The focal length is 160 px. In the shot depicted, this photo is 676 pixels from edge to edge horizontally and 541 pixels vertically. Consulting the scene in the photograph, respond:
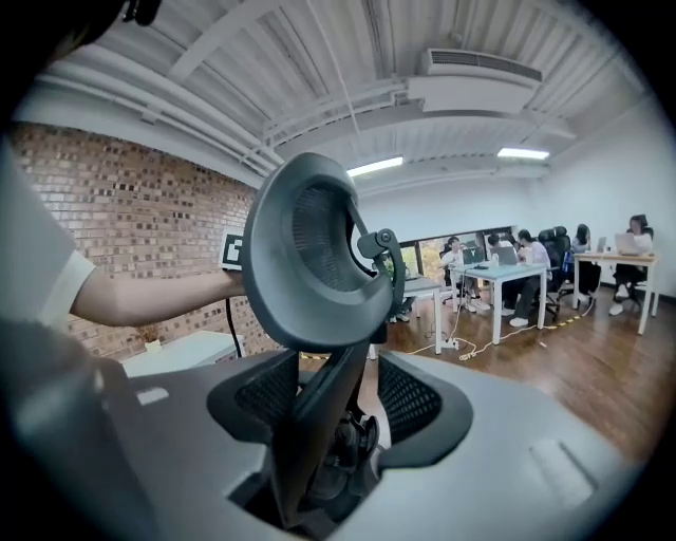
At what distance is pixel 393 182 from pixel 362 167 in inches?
40.69

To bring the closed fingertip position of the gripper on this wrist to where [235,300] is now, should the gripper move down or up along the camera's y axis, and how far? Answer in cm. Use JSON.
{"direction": "down", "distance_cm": 24.9}

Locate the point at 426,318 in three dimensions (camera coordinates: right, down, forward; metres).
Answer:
(1.403, 0.759, 2.356)

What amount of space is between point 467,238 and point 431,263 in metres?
1.071

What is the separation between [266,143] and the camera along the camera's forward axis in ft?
4.795

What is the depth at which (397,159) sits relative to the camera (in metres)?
1.836

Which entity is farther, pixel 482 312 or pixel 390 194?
pixel 390 194

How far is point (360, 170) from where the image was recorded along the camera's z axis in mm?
2063

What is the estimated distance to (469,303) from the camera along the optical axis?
2.160m

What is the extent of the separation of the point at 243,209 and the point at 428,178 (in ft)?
10.320

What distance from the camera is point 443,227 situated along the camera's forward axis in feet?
10.101

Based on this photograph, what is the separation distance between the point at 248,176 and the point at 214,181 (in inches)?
23.30

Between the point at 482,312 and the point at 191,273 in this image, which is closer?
the point at 191,273

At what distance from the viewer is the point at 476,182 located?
8.837 ft

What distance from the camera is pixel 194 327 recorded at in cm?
102.6

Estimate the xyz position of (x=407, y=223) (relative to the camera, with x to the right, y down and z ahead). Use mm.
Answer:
(1469, -1053, 3248)

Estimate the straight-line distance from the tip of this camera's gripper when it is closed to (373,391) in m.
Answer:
1.449

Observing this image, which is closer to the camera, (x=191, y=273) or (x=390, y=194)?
(x=191, y=273)

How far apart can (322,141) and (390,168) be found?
161.6 cm

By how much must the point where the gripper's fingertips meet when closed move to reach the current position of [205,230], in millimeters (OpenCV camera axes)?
(-1275, -445, 1133)

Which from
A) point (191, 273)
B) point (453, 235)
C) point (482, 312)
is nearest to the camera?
point (191, 273)

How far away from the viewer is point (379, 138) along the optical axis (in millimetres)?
2069

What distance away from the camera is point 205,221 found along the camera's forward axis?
123.9 centimetres

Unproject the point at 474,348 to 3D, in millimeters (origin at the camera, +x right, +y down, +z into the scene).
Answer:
(1422, 804, 1289)

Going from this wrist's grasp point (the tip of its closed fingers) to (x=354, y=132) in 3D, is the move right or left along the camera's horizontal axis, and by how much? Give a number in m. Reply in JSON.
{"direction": "right", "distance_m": 0.188}

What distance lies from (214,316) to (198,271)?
0.442 metres

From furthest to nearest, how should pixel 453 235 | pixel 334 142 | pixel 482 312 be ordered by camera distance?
pixel 453 235
pixel 482 312
pixel 334 142
